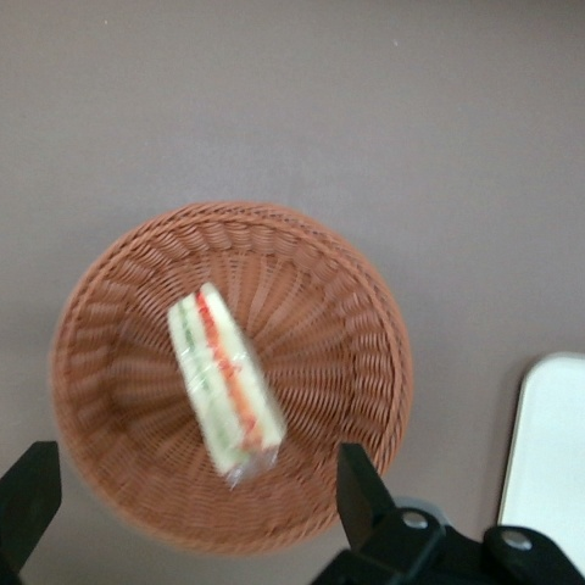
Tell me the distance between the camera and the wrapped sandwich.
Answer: 0.311 m
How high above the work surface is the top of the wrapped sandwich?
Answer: 0.129 m
